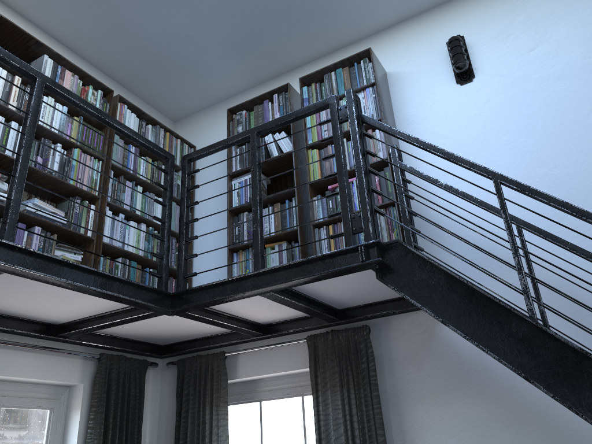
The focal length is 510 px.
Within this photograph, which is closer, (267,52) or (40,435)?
(40,435)

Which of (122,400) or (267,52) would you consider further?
(267,52)

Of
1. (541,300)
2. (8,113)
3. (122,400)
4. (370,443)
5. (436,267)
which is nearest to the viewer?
(436,267)

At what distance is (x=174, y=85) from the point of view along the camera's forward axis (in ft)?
13.9

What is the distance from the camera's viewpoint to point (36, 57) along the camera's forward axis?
3.31 m

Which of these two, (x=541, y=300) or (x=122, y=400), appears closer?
(x=541, y=300)

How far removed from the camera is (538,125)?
2.96m

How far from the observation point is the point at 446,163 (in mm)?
3167

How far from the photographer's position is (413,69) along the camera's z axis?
3547 mm

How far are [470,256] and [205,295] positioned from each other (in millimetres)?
1478

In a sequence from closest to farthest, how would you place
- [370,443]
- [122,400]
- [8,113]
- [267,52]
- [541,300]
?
1. [541,300]
2. [370,443]
3. [8,113]
4. [122,400]
5. [267,52]

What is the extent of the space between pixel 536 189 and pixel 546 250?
58 centimetres

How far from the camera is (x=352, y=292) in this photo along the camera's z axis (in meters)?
2.77

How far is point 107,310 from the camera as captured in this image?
2.80 m

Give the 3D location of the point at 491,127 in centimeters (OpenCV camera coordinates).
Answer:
(118, -45, 310)

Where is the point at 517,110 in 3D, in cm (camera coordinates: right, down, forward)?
(132, -54, 306)

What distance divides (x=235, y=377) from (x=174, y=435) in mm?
595

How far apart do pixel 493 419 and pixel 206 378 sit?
1784mm

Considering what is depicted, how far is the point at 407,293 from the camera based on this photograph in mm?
2107

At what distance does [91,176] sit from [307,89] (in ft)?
5.15

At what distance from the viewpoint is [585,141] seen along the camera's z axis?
279cm

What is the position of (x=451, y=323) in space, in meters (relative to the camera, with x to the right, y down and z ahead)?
(0.60, 0.47, 1.98)

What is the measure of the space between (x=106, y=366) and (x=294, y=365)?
117cm
